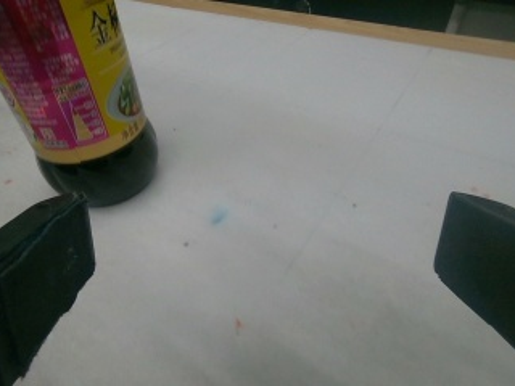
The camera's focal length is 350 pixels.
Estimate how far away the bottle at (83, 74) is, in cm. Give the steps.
Actual size ≈ 5.9 cm
Endpoints: (13, 113), (127, 50)
Size in the image = √((127 − 13)² + (113 − 50)²) = 130 px
Distance from the camera = focal length × actual size ÷ size in the image = 350 × 5.9 ÷ 130 = 15.9 cm
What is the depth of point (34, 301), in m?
0.06
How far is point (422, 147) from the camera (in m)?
0.22
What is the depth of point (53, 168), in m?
0.17
